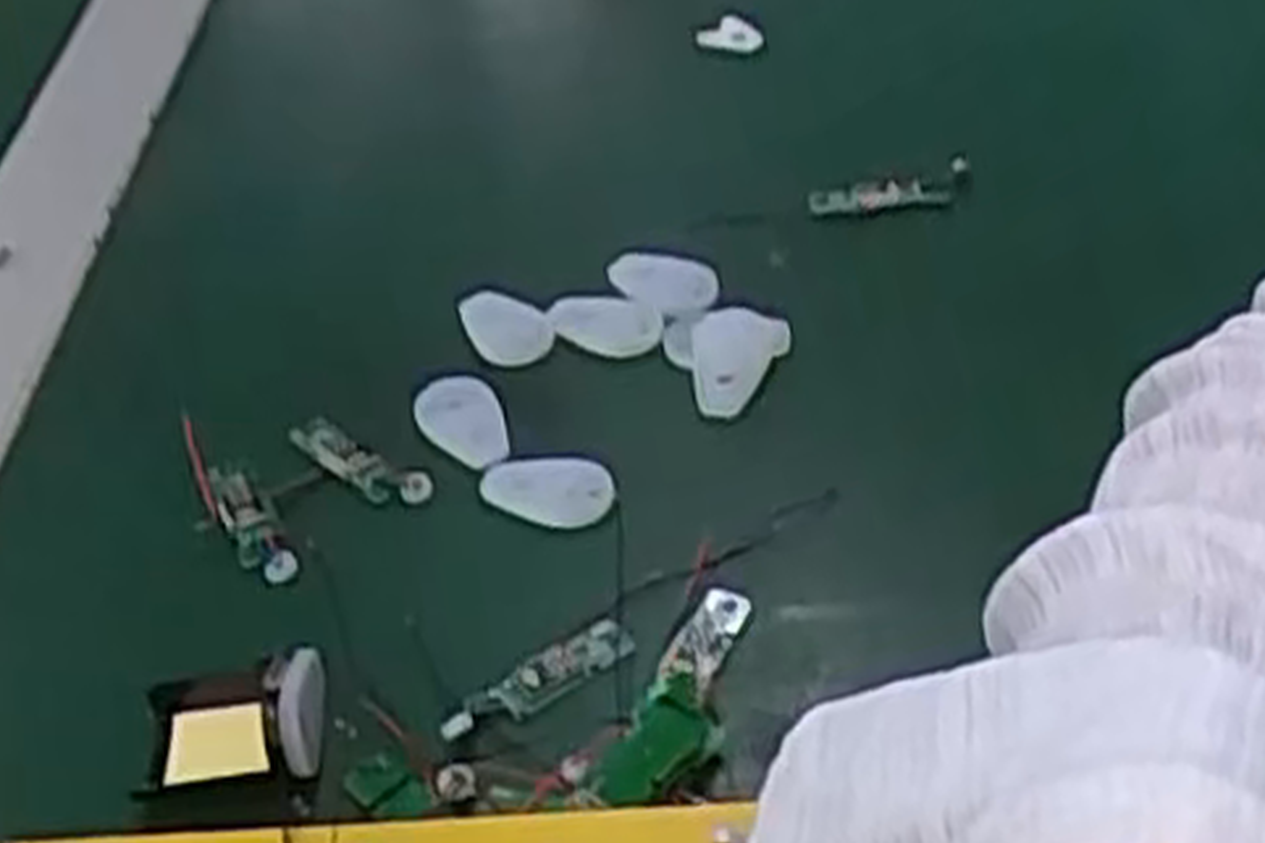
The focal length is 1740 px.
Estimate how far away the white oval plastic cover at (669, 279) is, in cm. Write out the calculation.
Edge pixels: (606, 273), (720, 296)
True size ≈ 3.5 cm
Apparent size = √((720 − 606)² + (296 − 273)²) = 116 px
Distance = focal length × true size ÷ apparent size = 1740 × 3.5 ÷ 116 = 52.5 cm
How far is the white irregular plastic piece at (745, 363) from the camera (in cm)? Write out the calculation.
Edge pixels: (732, 306), (732, 420)
True size ≈ 3.2 cm
Apparent size = 420 − 306 = 114 px
Distance = focal length × true size ÷ apparent size = 1740 × 3.2 ÷ 114 = 48.8 cm
